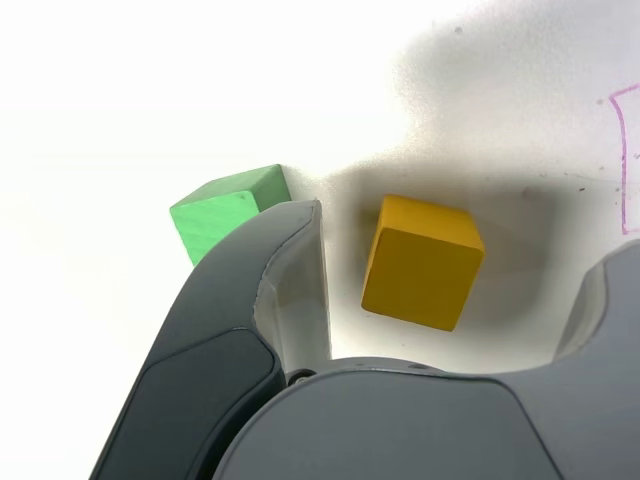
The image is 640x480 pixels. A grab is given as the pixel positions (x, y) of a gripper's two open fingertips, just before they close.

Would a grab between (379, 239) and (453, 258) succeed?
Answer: No

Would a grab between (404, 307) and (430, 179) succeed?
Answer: Yes

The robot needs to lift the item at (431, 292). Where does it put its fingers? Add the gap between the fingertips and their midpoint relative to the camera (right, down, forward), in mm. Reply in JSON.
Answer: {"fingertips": [[350, 232], [484, 264]], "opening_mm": 63, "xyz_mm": [46, 4, 181]}

